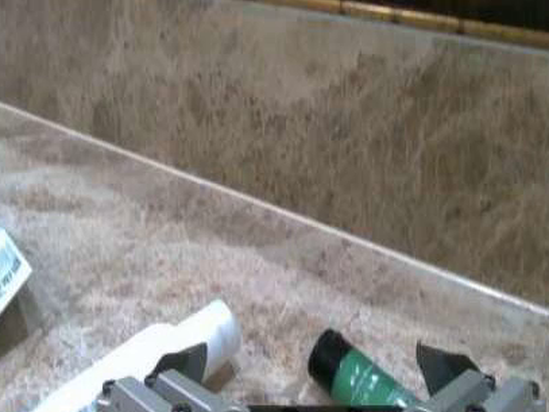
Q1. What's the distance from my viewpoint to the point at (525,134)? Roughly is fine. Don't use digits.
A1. Two hundred fifty-two millimetres.

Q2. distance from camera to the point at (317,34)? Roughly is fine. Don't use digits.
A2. Three hundred millimetres.

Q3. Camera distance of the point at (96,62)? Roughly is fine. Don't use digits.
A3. Four hundred twenty-seven millimetres.

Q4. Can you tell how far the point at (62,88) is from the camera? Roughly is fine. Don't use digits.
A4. Four hundred sixty-seven millimetres.

